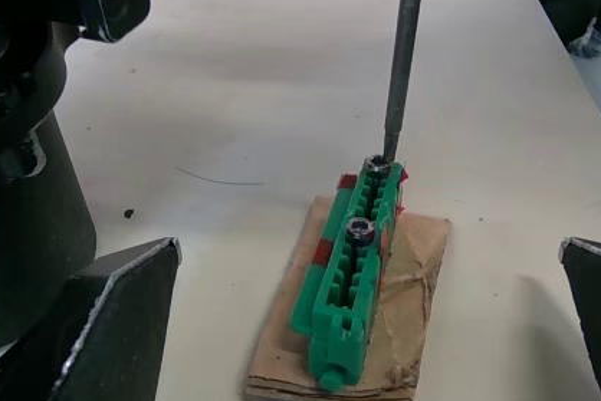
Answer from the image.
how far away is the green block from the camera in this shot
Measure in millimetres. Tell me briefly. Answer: Depth: 96 mm.
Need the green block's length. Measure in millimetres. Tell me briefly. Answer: Somewhere around 43 mm.
